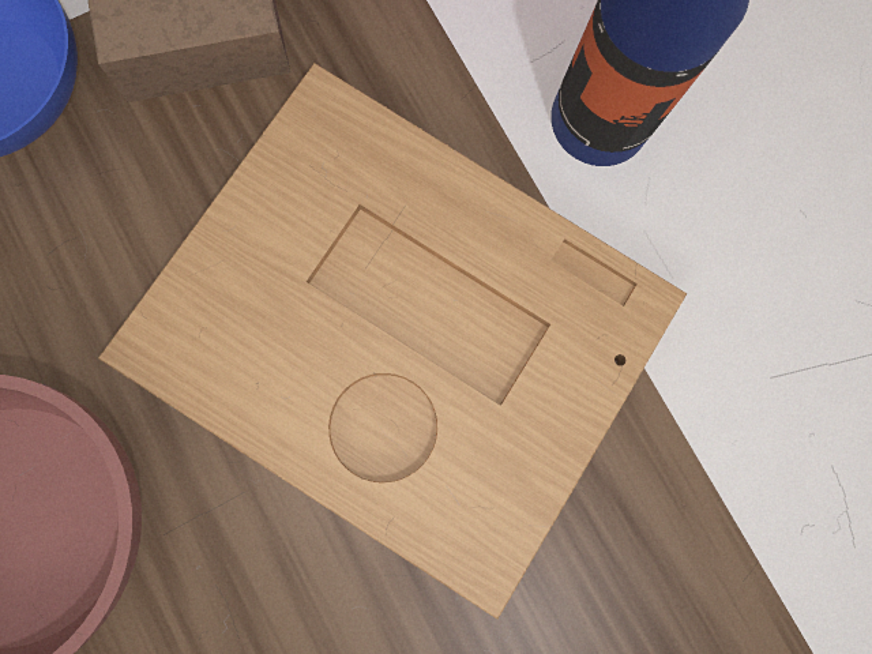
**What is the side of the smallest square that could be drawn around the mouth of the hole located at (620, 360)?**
Approximately 4 mm.

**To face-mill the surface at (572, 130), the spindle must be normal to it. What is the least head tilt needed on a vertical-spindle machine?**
Approximately 89°.

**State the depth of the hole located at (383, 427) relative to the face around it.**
Approximately 8 mm.

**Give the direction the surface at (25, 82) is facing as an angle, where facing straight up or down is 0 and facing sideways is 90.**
Approximately 0°.

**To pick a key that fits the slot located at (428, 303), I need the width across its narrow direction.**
Approximately 37 mm.

